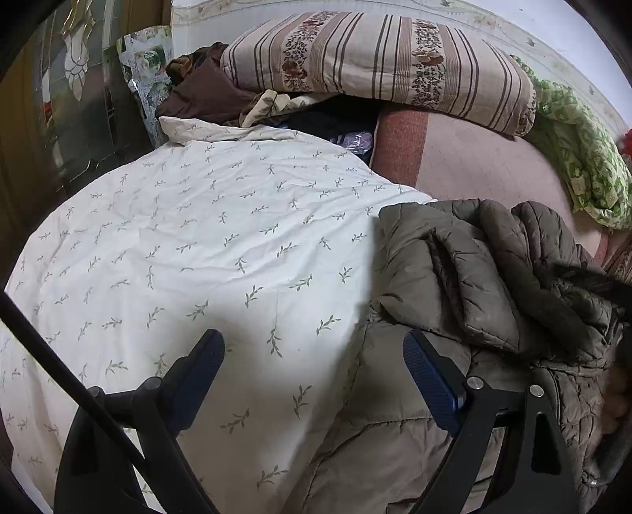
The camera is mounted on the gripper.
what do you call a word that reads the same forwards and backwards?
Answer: It's called a palindrome.
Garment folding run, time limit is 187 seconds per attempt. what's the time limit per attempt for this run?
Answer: The limit is 187 seconds per attempt.
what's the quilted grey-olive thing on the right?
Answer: A puffer jacket
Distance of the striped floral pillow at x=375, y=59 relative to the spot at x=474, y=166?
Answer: About 30.1 cm.
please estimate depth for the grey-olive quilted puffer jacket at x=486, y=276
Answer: About 16.3 cm.
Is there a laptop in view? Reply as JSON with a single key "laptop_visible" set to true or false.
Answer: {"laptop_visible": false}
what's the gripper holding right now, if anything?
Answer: It isn't holding anything; its jaws are open.
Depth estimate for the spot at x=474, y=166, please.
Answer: About 39.7 cm.
